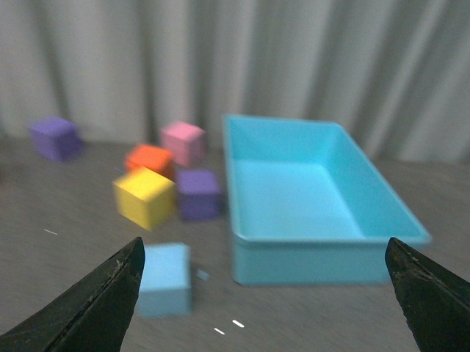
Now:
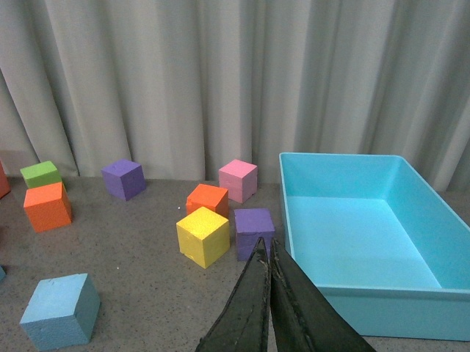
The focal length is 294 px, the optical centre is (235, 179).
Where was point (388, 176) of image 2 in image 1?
[327, 142]
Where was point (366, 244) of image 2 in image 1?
[303, 205]
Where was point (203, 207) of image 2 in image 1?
[145, 168]
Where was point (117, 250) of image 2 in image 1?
[50, 214]
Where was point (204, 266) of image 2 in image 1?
[146, 227]
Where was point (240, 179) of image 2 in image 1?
[186, 142]
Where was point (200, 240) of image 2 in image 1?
[142, 201]
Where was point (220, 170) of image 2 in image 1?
[165, 132]
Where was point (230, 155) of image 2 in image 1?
[176, 118]
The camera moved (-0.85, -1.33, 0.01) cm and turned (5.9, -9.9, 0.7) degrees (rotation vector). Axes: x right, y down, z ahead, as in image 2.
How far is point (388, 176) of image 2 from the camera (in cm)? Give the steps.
In image 1: (327, 142)
Lens distortion: small
Corrected for the turn = (327, 142) rotated by (-5.9, 9.9, -0.7) degrees = (385, 169)
Shift in y = 169 - 176 = -7 px, too small to triangulate
Depth by eye ≈ 59.0 cm
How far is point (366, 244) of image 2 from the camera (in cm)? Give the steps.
In image 1: (303, 205)
Lens distortion: small
Corrected for the turn = (303, 205) rotated by (-5.9, 9.9, -0.7) degrees = (361, 237)
Shift in y = 237 - 244 = -7 px, too small to triangulate
Depth by eye ≈ 49.8 cm
